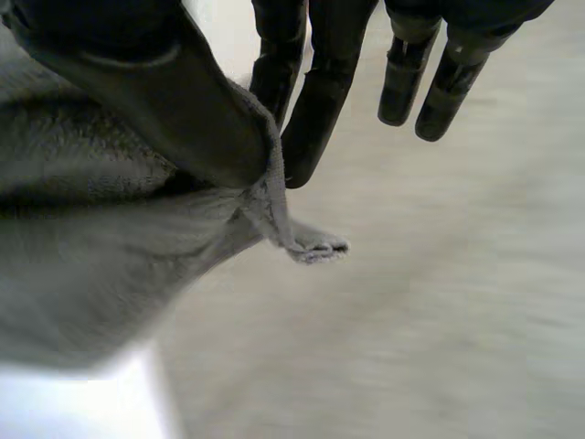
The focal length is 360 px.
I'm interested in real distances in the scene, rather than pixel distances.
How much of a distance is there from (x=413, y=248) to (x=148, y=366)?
0.49 meters

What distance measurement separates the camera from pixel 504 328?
506 mm

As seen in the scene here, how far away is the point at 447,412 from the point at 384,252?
244 millimetres

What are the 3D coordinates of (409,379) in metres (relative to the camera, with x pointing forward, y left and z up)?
(0.516, -0.173, -0.234)

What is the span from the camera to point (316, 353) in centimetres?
57.2

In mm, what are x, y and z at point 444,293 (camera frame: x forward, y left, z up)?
(550, -238, -117)

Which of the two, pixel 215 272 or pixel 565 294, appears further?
pixel 215 272

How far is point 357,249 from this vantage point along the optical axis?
62.3 centimetres

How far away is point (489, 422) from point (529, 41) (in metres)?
0.68

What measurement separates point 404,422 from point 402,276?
0.21m

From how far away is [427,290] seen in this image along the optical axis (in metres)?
0.56

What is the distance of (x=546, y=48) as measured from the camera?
677mm

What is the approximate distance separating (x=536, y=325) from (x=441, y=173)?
276mm

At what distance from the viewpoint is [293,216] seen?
69.0cm

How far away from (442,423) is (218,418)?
0.34m

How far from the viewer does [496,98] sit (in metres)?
0.66

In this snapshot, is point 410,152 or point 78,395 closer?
point 78,395

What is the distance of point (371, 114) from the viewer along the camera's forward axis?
28.89 inches

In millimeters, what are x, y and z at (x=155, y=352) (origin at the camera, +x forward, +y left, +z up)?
(647, 241, -246)

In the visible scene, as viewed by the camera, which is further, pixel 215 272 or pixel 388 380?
pixel 215 272

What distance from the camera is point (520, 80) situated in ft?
2.18
